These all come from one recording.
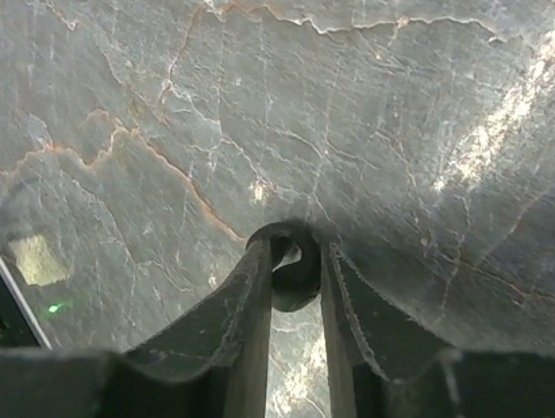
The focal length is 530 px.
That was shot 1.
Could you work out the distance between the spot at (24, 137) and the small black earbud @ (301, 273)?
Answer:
roughly 200 mm
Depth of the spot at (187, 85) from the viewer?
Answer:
roughly 182 mm
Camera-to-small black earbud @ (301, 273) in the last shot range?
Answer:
roughly 155 mm
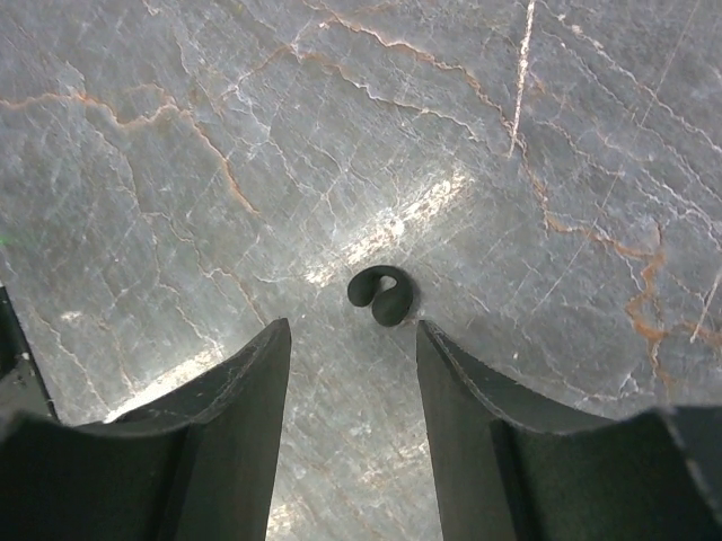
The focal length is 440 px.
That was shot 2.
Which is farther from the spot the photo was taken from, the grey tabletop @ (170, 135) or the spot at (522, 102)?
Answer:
the grey tabletop @ (170, 135)
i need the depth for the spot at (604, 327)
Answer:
roughly 157 mm
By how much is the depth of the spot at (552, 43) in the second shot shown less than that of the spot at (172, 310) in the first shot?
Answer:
60 mm
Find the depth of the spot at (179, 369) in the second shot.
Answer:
roughly 229 mm
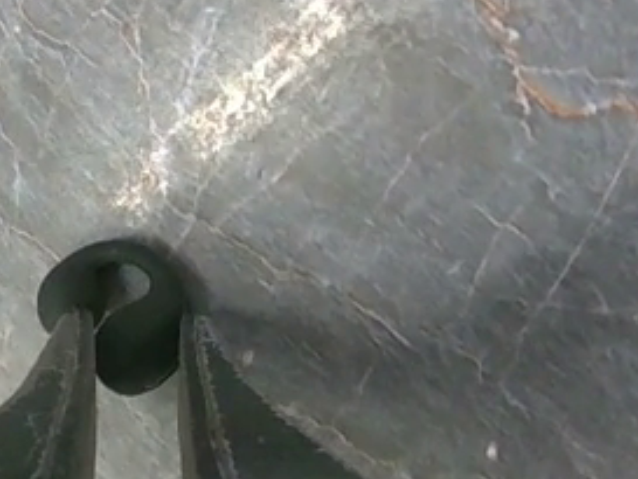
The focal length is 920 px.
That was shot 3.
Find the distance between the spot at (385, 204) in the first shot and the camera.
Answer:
roughly 137 mm
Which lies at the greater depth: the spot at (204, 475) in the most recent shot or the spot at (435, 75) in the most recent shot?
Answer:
the spot at (435, 75) in the most recent shot
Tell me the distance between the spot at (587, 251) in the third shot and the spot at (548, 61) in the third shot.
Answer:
roughly 26 mm
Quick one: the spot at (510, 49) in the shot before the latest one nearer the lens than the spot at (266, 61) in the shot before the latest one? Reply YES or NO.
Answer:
YES
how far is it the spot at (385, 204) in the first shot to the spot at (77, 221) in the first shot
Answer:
roughly 177 mm
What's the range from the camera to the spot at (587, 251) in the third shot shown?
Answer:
roughly 133 mm
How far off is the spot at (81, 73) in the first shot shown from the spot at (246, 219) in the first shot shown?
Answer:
roughly 110 mm
